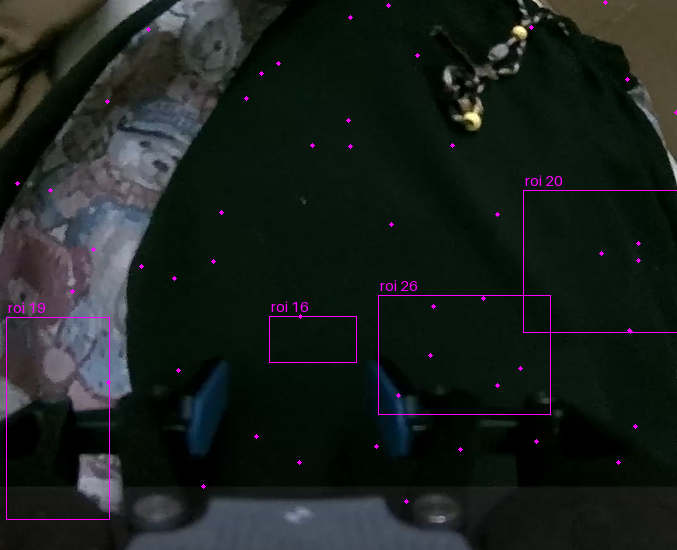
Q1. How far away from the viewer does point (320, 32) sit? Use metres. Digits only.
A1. 0.232

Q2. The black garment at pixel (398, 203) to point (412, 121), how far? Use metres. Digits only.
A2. 0.052

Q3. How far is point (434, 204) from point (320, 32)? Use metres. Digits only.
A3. 0.112

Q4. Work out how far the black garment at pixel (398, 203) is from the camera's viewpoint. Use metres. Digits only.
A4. 0.231

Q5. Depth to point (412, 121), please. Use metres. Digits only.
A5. 0.246

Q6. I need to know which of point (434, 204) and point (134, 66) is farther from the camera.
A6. point (434, 204)

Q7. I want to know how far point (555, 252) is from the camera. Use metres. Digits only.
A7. 0.278

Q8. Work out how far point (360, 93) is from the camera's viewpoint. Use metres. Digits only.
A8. 0.234

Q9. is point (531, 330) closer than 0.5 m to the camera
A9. Yep

